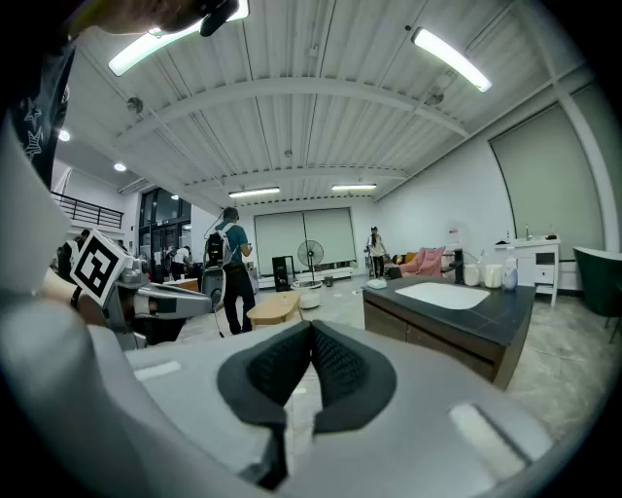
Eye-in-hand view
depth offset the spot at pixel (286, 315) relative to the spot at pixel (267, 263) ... -3.55m
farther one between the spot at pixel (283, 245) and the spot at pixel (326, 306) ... the spot at pixel (283, 245)
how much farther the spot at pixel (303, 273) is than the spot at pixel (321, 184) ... 0.91m
